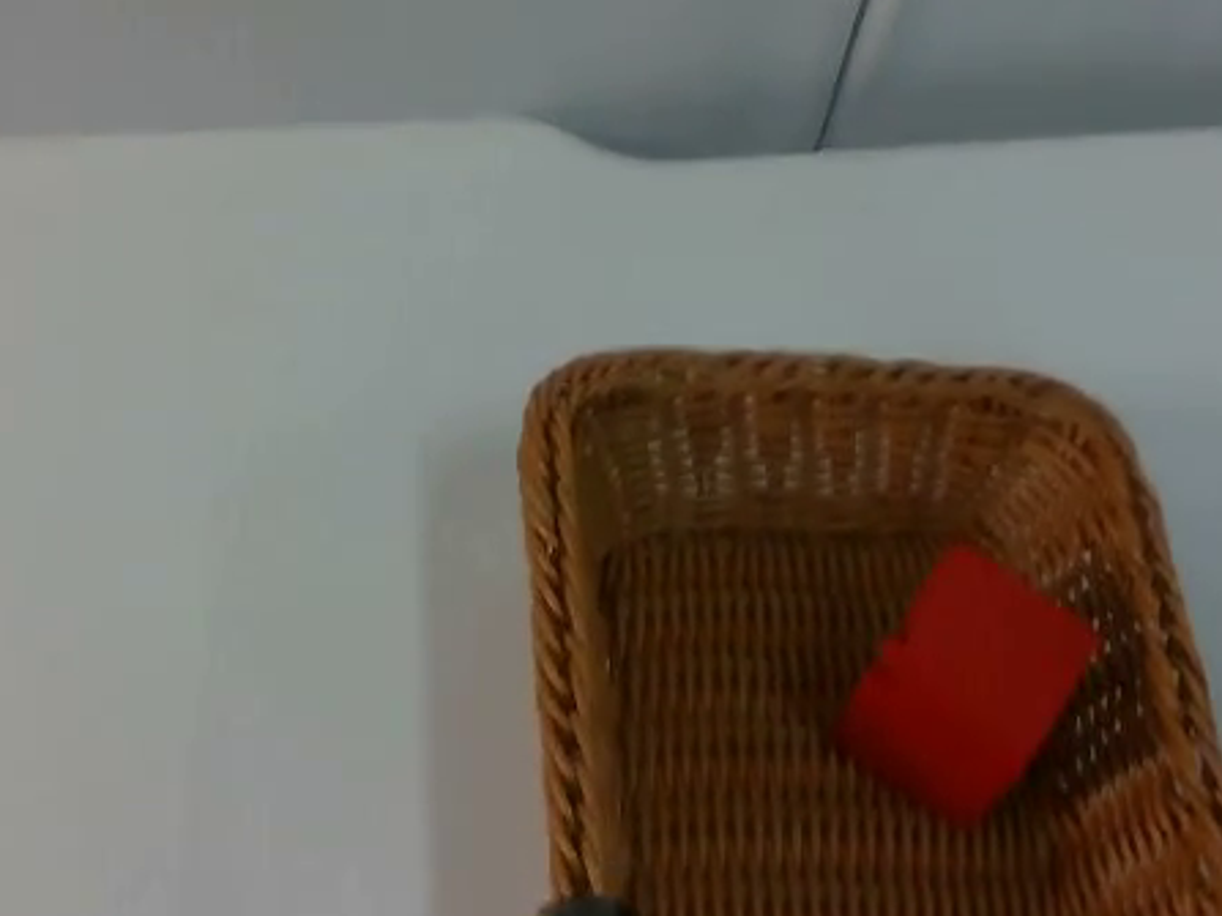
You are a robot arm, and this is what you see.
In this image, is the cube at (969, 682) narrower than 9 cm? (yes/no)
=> Yes
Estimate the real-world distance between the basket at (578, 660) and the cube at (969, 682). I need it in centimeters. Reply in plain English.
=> Measured in 3D, the distance from the basket at (578, 660) to the cube at (969, 682) is 10.5 cm.
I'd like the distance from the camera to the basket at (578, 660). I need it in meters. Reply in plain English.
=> The basket at (578, 660) appears at a camera distance of 0.439 m.
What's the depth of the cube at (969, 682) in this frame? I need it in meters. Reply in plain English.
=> In camera coordinates, the cube at (969, 682) has a depth of 0.448 m.
